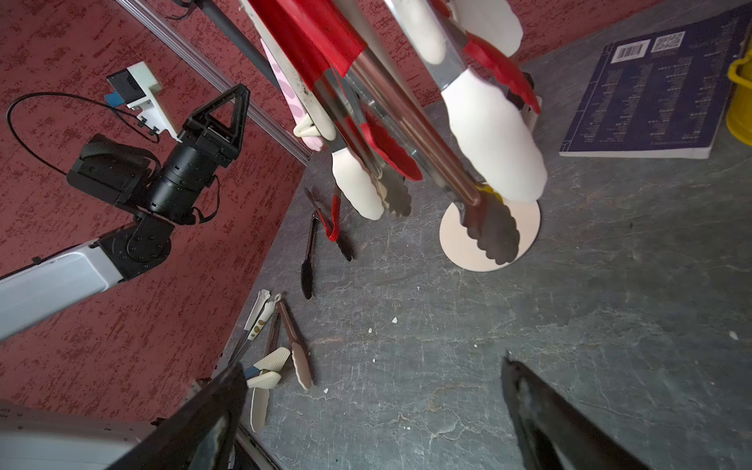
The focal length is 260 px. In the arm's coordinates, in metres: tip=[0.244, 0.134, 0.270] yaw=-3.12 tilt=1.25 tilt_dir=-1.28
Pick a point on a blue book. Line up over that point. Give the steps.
Blue book: at (651, 110)
Going straight down, the gripper lands at: (540, 435)
Error right in the picture ≈ 0.228 m
Error up in the picture ≈ 0.283 m
Picture right, in the arm's axes = (cos(yaw), sin(yaw)) = (cos(-3.12), sin(-3.12)) = (-1.000, -0.022)
Picture up, in the arm's axes = (-sin(yaw), cos(yaw)) = (0.022, -1.000)
Move = error right · picture right + error up · picture up = 0.228 · (-1.000, -0.022) + 0.283 · (0.022, -1.000) = (-0.222, -0.288) m
New position = tip + move = (0.244, 0.134) + (-0.222, -0.288) = (0.022, -0.154) m
Length of the move = √((-0.222)² + (-0.288)²) = 0.364 m
Already lined up (within 0.02 m)? 0.364 ≥ 0.02, so no
